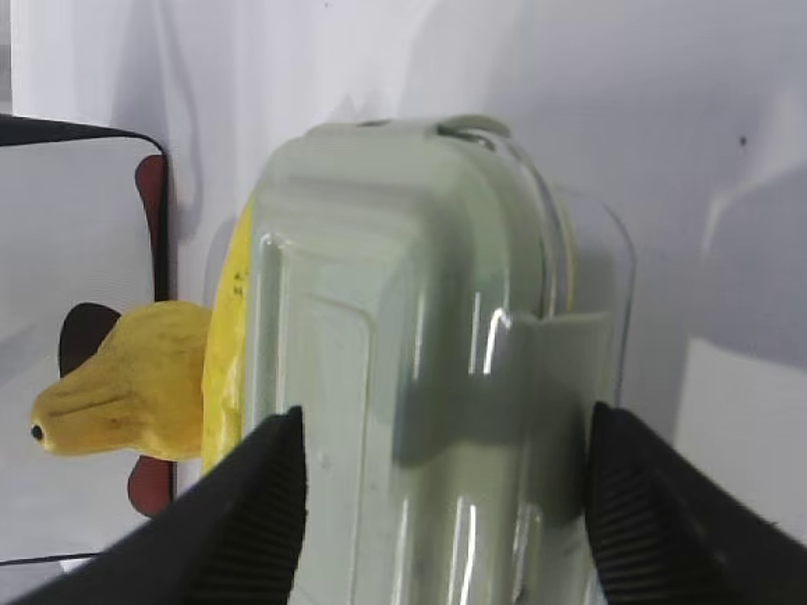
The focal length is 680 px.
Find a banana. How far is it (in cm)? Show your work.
Location: (134, 396)
Edges: (117, 447), (122, 315)
Size in pixels = √((122 - 117)² + (447 - 315)²) = 132 px
Real size ≈ 5.8 cm
Depth = focal length × real size / size in pixels = 680 × 5.8 / 132 = 29.9 cm
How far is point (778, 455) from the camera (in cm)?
13.9
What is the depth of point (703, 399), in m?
0.150
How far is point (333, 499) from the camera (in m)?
0.152
